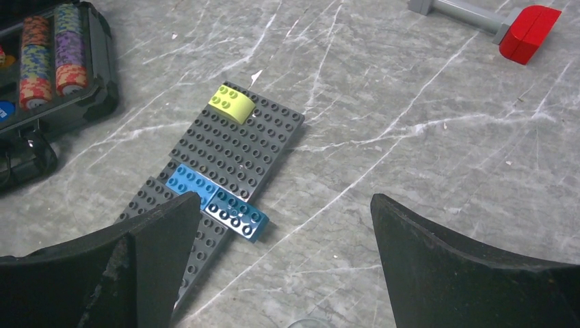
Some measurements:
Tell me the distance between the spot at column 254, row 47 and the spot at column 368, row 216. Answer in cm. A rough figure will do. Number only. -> 30
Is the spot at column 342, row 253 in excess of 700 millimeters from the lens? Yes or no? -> No.
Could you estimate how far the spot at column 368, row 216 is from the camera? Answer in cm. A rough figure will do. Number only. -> 33
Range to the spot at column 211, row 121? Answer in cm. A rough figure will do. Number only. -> 38
